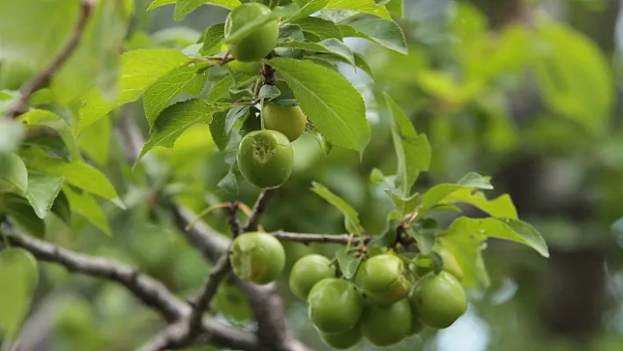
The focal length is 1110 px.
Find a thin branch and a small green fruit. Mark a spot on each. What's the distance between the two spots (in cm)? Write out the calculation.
Thin branch: at (108, 272), depth ≈ 67.3 cm
Small green fruit: at (266, 158), depth ≈ 48.2 cm
Gap in the image plane ≈ 12.2 cm
Depth gap = 67.3 - 48.2 = 19.1 cm
Total distance = sqrt(gap in the image plane^2 + depth gap^2) = sqrt(12.2^2 + 19.1^2) = 22.7 cm
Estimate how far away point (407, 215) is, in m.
0.556
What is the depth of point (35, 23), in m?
0.362
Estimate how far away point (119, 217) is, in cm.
74.1
